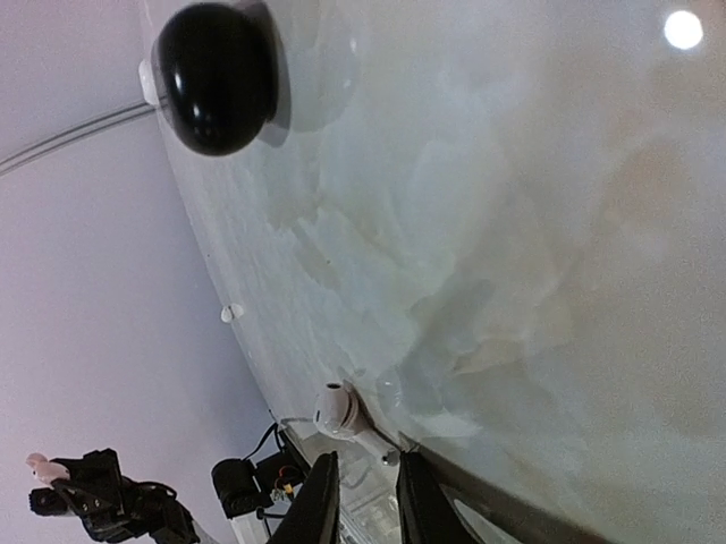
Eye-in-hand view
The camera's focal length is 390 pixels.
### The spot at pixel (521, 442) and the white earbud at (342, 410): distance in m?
0.071m

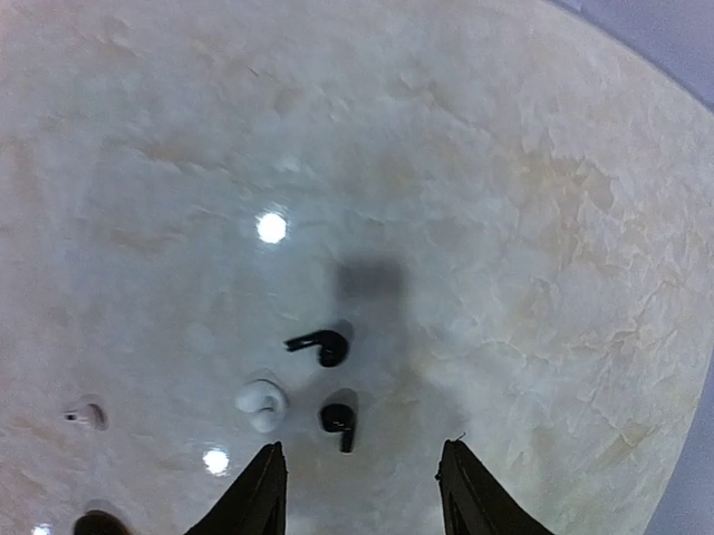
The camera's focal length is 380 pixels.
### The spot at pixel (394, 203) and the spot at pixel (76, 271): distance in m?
0.183m

